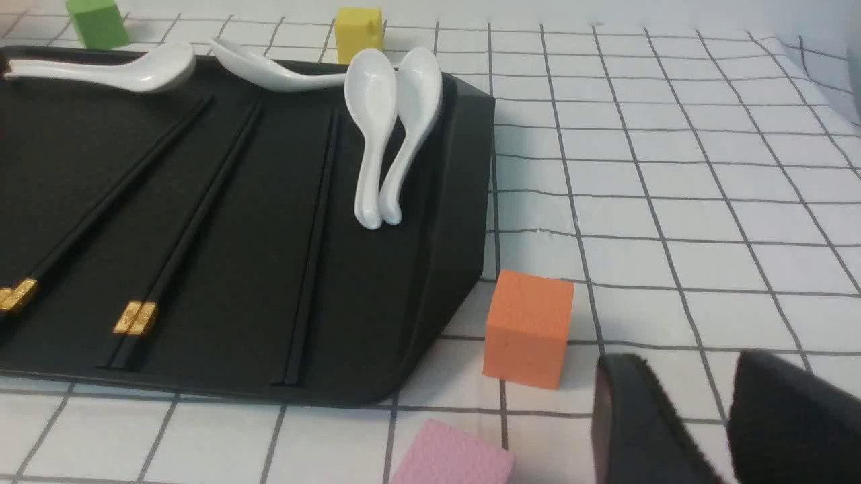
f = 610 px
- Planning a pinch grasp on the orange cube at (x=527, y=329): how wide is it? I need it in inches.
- About 1.5 inches, judging by the image.
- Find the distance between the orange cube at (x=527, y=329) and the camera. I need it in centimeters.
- Looks like 27.3 centimeters.
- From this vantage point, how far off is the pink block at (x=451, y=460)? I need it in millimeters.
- Somewhere near 235 millimeters.
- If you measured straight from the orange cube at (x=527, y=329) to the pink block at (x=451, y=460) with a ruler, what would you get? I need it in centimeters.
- It comes to 6.9 centimeters.
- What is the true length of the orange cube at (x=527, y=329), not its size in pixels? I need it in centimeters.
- 5.3 centimeters end to end.
